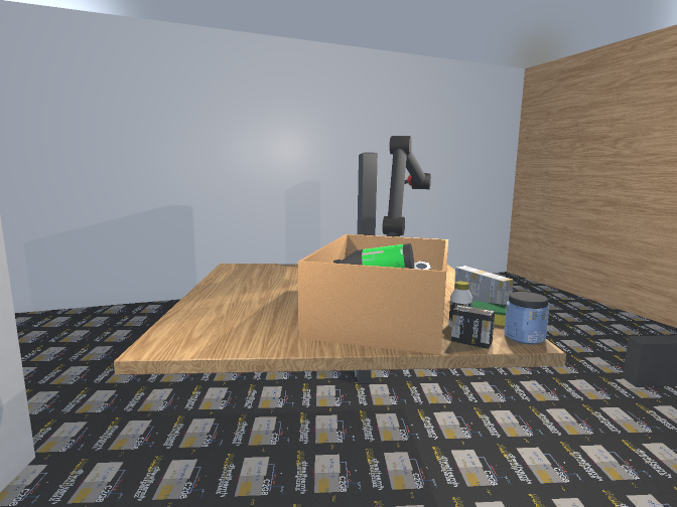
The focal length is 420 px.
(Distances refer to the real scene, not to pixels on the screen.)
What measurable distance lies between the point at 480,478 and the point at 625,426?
0.952 meters

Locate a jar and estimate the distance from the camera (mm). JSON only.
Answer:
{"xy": [526, 317], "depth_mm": 868}

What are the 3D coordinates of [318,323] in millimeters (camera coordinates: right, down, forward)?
(-41, 148, 890)

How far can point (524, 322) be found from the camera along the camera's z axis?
87.2cm

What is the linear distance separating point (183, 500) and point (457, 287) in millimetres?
1425

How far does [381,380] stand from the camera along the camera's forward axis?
8.486 feet

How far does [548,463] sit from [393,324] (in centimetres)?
152.4

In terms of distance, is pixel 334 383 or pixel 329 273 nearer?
pixel 329 273

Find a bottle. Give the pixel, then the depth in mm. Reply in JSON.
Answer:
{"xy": [382, 257], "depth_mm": 922}

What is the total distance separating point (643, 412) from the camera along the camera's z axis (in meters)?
2.232

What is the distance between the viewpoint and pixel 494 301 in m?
1.063

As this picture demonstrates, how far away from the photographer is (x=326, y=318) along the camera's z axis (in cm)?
88.3

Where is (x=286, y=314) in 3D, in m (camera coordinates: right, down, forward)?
(-0.129, 0.154, 1.061)

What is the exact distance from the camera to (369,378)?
2.536m

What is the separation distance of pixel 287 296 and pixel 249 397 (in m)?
1.417

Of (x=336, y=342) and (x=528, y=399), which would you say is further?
(x=528, y=399)

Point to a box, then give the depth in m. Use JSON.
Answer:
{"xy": [472, 326], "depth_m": 0.867}

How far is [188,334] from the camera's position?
3.051ft

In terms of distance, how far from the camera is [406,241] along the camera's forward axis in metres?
1.204

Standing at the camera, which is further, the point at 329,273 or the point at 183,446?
the point at 183,446
